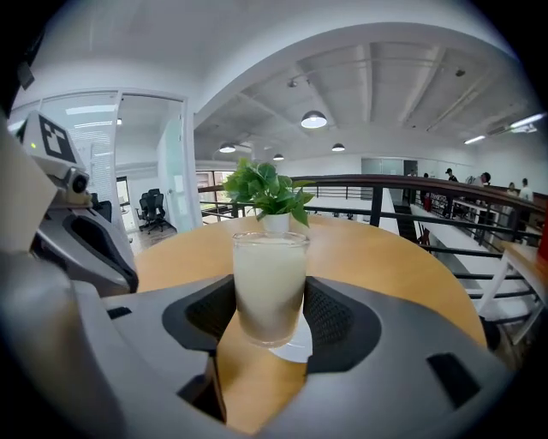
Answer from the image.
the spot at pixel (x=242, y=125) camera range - 422 cm
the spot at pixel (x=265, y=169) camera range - 42 cm
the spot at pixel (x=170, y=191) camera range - 202 cm
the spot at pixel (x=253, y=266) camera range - 7 cm
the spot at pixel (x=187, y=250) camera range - 39 cm
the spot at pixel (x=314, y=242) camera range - 42 cm
